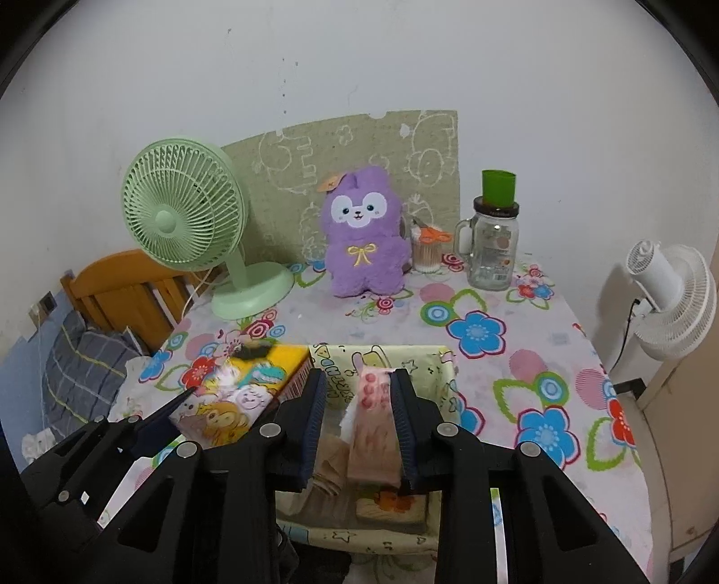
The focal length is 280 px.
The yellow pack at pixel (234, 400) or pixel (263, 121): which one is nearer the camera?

yellow pack at pixel (234, 400)

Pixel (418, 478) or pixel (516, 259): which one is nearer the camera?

pixel (418, 478)

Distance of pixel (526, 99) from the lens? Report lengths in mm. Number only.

325

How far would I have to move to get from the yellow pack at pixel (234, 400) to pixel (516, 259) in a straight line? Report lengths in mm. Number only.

546

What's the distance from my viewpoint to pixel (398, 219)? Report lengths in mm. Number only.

437

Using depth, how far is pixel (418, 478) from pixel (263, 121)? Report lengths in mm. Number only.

566

